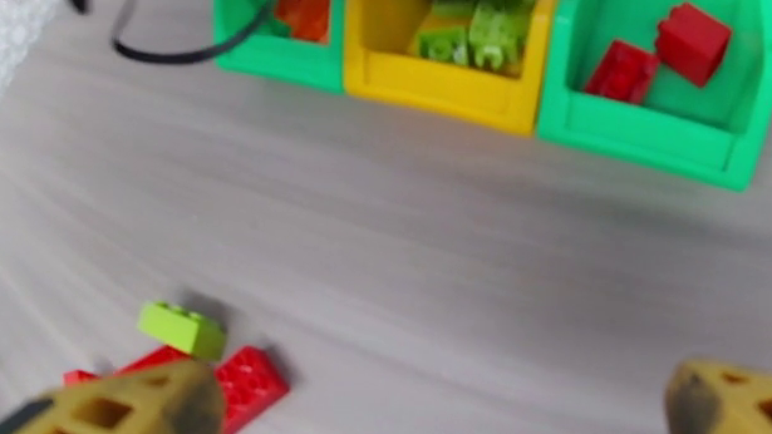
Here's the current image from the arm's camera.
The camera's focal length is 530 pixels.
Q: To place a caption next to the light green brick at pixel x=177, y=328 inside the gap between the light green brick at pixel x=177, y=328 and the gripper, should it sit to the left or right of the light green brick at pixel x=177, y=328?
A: right
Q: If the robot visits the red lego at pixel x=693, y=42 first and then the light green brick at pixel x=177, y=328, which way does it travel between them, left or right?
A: left
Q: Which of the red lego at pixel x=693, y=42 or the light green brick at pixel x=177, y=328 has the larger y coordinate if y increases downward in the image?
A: the light green brick
